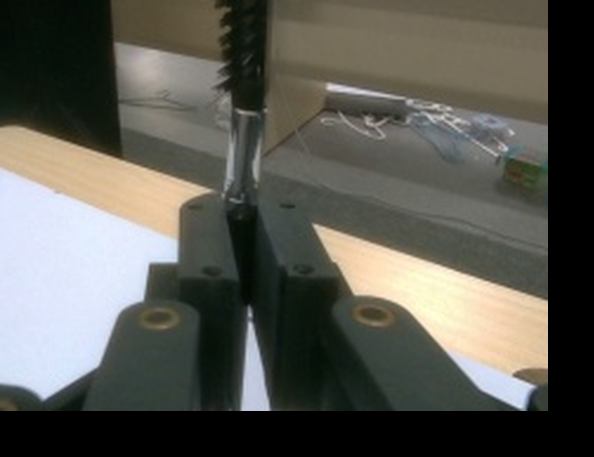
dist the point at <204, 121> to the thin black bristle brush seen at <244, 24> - 2027 millimeters
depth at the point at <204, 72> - 2545 millimeters
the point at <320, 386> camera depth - 82 millimeters
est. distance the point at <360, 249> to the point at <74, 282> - 198 millimeters
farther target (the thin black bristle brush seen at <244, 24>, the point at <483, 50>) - the point at <483, 50>
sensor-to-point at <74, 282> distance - 299 millimeters
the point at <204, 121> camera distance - 2072 millimeters
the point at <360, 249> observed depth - 378 millimeters
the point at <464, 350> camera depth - 307 millimeters
